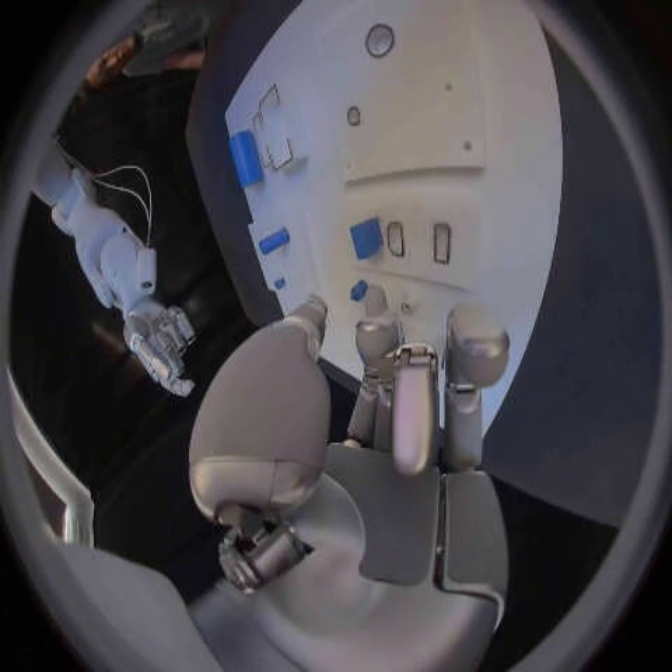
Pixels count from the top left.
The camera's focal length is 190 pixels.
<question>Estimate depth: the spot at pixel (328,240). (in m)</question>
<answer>0.198 metres</answer>
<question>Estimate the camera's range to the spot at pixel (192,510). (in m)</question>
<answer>0.478 metres</answer>
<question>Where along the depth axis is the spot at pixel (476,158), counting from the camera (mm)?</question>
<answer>77 millimetres</answer>
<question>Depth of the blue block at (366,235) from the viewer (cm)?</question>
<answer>14.0 centimetres</answer>
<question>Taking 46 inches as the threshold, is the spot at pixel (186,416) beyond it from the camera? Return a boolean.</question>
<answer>false</answer>
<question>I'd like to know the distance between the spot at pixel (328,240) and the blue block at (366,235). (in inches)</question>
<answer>2.7 inches</answer>
